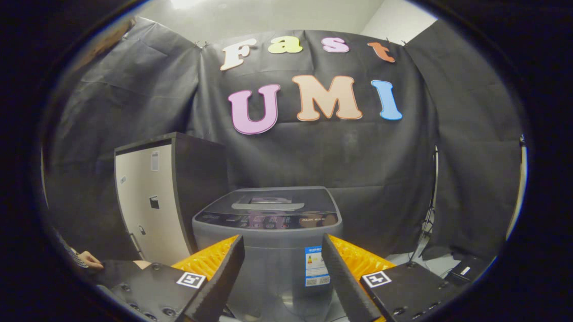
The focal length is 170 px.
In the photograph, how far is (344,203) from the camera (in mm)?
830

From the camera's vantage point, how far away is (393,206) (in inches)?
31.74

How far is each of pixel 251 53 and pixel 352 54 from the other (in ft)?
2.30

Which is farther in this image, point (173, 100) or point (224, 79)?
point (224, 79)

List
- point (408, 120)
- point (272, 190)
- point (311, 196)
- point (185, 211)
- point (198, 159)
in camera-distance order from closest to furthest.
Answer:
point (185, 211), point (198, 159), point (311, 196), point (272, 190), point (408, 120)

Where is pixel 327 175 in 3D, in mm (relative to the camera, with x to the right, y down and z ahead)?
(215, 87, 844)

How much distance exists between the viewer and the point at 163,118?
752mm

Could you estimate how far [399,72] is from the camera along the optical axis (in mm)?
825

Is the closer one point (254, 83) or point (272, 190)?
point (272, 190)

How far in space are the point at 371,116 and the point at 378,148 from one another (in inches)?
8.21

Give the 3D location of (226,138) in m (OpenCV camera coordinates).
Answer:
(-0.346, -0.155, 0.920)

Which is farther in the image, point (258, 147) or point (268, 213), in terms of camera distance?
point (258, 147)

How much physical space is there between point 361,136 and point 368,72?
1.742ft

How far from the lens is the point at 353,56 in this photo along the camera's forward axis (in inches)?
33.73

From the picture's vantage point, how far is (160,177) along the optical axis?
0.39 m

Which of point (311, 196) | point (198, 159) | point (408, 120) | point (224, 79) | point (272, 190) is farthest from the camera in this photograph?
point (224, 79)

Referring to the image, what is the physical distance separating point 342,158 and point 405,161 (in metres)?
0.41

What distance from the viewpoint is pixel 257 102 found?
2.911ft

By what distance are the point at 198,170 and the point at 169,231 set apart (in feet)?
0.84

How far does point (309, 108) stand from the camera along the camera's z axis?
82.6 cm

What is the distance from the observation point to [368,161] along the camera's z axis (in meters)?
0.82

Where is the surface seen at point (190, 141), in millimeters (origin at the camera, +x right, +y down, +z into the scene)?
(-298, -75, 454)

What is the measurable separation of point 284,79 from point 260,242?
931 millimetres
